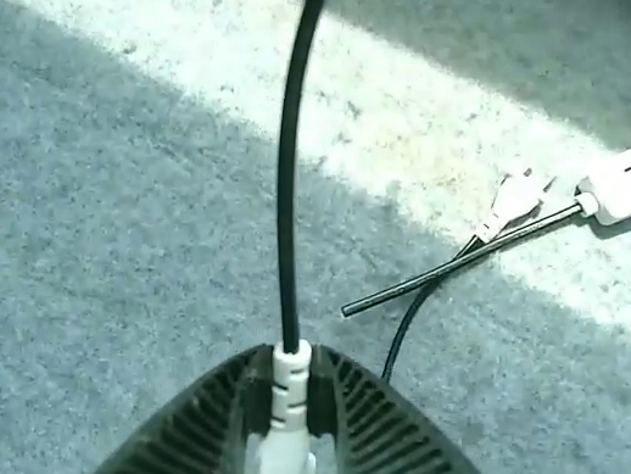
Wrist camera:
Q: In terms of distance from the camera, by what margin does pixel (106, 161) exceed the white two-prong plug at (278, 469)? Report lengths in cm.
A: 18.8 cm.
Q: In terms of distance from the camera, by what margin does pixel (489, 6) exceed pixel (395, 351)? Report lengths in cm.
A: 4.3 cm.
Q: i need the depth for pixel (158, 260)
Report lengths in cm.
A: 28.8 cm.
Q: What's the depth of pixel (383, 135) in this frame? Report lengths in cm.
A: 29.6 cm.
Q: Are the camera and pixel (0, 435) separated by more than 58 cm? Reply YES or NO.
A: NO.
